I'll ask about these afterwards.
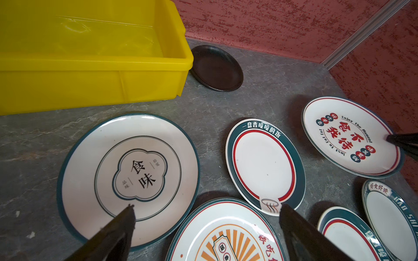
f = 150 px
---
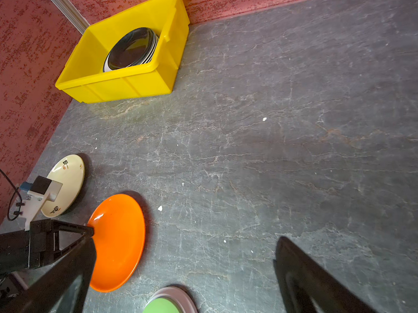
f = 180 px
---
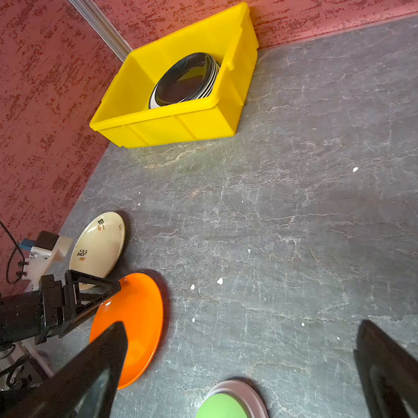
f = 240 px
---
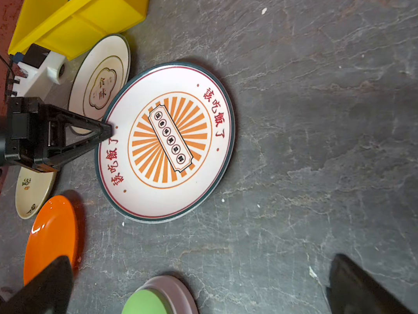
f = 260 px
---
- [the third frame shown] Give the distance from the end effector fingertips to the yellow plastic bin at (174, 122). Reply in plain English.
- The gap from the gripper tips to the yellow plastic bin at (174, 122) is around 426 millimetres.
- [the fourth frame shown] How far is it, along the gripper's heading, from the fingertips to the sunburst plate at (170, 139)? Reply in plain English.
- Counting only the direction the gripper points, the sunburst plate at (170, 139) is ahead of the jaw tips by 214 millimetres.
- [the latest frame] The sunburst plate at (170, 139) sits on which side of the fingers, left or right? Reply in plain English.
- To grasp the sunburst plate at (170, 139), the jaws have to slide left.
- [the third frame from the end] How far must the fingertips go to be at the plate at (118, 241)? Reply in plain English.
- From the end effector fingertips to the plate at (118, 241) it is 312 millimetres.
